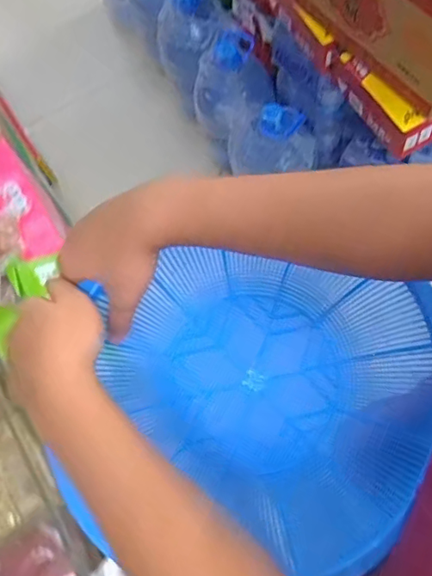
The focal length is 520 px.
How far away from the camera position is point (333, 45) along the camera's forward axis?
3.740 feet

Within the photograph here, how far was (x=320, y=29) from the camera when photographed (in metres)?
1.147

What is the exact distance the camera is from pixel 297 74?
137.9 cm

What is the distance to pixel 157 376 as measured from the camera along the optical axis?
1.837 ft

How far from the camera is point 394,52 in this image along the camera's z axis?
986 millimetres

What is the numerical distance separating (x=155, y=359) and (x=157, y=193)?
0.224m

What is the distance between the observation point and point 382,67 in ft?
3.534

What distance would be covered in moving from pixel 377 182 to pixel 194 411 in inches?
12.24

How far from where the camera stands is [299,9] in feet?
3.861

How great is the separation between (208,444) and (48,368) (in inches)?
9.14

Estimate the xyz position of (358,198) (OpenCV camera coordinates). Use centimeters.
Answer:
(10.7, -6.5, 37.4)

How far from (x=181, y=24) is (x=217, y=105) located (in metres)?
0.307

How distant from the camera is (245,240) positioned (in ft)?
1.303

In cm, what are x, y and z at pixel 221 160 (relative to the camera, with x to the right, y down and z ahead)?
(3.8, -43.3, 182.1)

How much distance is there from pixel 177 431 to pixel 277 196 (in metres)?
0.286

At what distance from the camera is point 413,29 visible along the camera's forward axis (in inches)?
36.60

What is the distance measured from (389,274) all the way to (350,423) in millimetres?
212

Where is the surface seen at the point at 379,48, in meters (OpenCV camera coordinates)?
(0.332, -0.473, 1.025)

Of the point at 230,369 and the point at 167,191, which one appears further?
the point at 230,369

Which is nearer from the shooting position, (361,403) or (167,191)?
(167,191)
